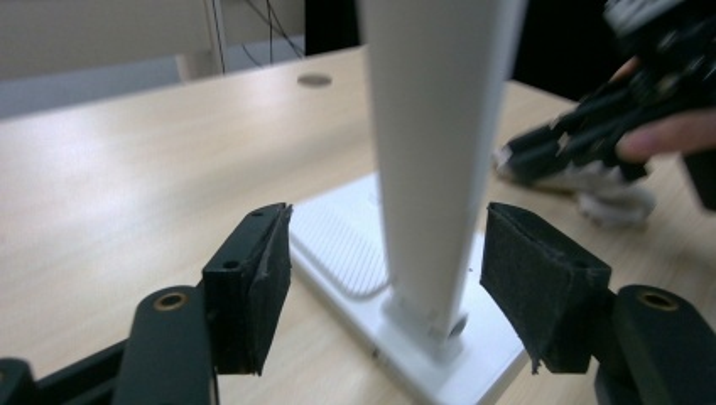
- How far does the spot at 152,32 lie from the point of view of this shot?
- 141.5 centimetres
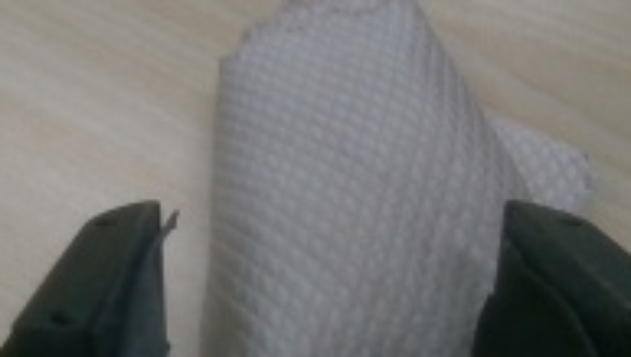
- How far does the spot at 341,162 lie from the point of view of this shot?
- 12.9 centimetres
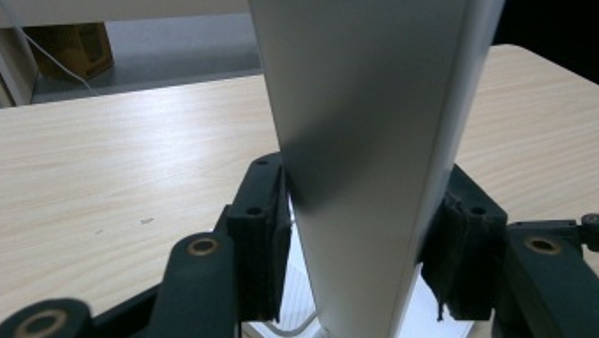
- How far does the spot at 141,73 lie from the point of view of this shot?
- 182.1 centimetres
